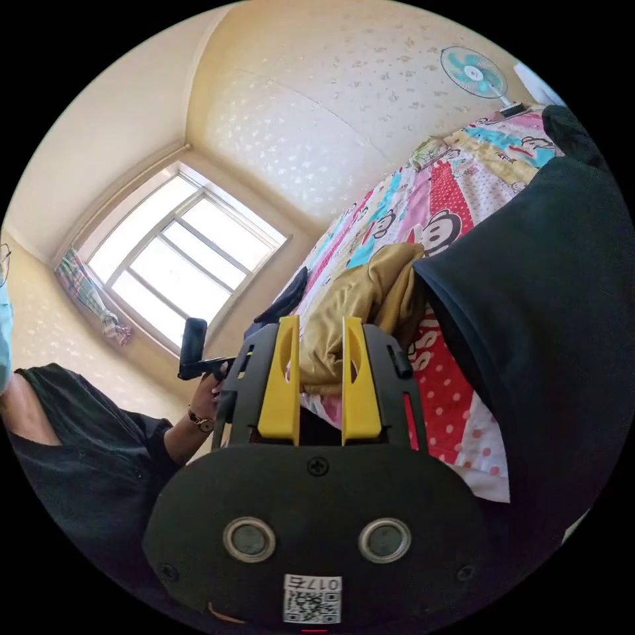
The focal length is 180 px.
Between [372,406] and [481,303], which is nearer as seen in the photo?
[372,406]

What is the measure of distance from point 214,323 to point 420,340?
204.3 cm

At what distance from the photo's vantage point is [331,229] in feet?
5.796

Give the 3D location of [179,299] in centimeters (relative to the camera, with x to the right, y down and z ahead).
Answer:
(-154.9, -27.6, 173.7)

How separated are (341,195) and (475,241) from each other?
196.5cm

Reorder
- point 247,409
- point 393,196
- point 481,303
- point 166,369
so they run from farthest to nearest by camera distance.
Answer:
1. point 166,369
2. point 393,196
3. point 481,303
4. point 247,409

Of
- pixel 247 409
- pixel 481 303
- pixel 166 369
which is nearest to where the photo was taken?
pixel 247 409

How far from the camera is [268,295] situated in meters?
2.032

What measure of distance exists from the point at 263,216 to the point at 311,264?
4.554ft

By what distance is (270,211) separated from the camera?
215.0 centimetres

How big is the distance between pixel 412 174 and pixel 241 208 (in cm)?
208.3

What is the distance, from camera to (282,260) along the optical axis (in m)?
2.151

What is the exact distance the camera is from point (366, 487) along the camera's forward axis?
39mm

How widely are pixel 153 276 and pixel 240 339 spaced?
1.308 metres

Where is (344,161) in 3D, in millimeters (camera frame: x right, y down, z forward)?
(247, -1493, 1298)

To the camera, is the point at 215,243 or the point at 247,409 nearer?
the point at 247,409

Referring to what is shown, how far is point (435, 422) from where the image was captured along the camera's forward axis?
15.3cm

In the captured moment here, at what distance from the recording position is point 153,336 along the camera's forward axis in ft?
4.948

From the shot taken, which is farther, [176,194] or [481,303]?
[176,194]

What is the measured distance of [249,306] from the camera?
76.58 inches

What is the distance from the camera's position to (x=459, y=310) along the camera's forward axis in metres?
0.121

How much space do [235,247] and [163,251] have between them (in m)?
0.929

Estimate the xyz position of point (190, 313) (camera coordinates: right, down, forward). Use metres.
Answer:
(-1.411, -0.126, 1.785)
